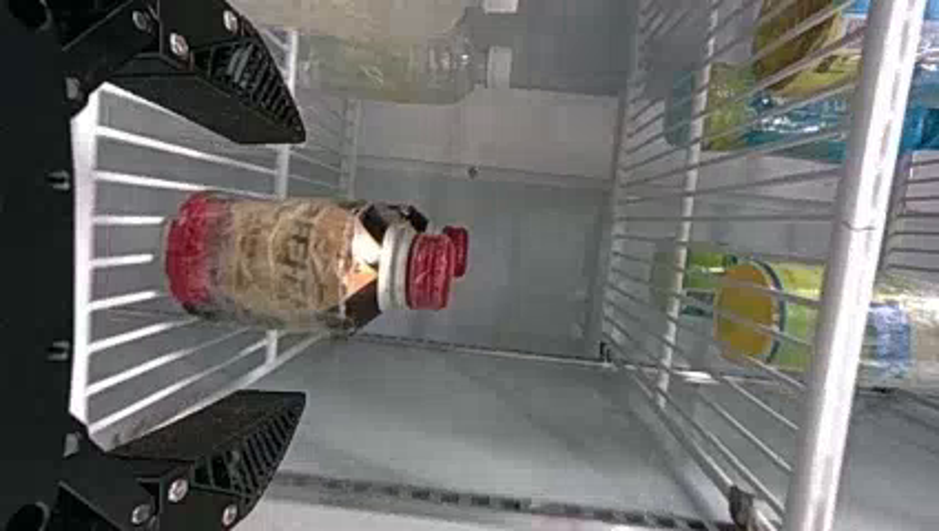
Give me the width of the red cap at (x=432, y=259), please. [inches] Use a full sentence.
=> To grasp the red cap at (x=432, y=259), the gripper must open about 0.9 inches.
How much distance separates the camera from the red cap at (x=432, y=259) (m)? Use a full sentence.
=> The camera is separated from the red cap at (x=432, y=259) by 0.233 metres.
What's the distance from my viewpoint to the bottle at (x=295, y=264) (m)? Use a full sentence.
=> The bottle at (x=295, y=264) is at a depth of 0.217 metres.
